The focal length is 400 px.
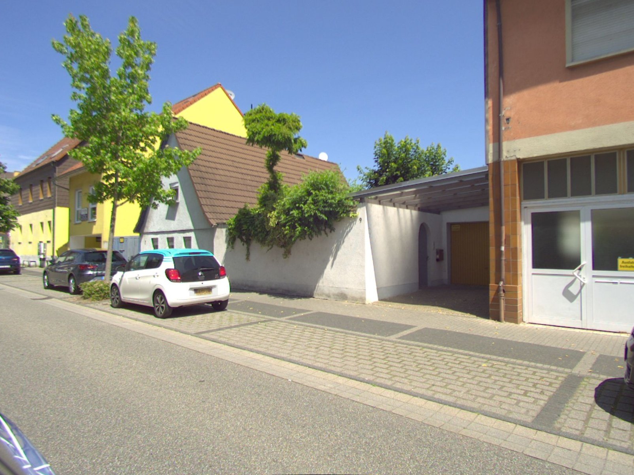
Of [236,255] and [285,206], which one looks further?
[236,255]

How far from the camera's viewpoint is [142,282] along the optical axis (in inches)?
351

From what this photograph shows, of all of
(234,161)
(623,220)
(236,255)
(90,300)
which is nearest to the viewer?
(623,220)

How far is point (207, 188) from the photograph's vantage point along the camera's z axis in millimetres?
15772

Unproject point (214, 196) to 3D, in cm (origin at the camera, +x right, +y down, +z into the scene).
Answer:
(-406, -157, 1570)

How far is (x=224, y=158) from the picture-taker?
17.6 meters

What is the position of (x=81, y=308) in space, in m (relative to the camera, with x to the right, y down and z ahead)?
(-5.92, 1.74, 10.02)

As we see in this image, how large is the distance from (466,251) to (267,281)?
6.92 m

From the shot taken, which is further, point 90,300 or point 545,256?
point 90,300

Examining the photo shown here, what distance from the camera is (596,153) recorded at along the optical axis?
7196 millimetres

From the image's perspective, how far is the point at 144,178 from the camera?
12.2 metres

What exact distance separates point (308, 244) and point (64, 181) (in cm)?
2008

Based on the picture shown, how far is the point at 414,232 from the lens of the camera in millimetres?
12157

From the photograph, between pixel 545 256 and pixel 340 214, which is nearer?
pixel 545 256

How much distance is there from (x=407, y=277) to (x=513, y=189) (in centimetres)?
461

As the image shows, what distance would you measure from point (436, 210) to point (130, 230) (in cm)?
1676

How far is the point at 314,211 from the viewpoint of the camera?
10.3m

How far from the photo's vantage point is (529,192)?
7936 mm

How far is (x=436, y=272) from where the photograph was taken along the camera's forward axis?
43.7 ft

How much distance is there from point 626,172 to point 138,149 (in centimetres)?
1298

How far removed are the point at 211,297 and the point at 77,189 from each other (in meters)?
19.5

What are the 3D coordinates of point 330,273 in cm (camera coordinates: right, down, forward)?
(38, 98, 1097)

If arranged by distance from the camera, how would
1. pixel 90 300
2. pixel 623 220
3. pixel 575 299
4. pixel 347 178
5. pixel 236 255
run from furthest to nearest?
pixel 236 255 → pixel 90 300 → pixel 347 178 → pixel 575 299 → pixel 623 220
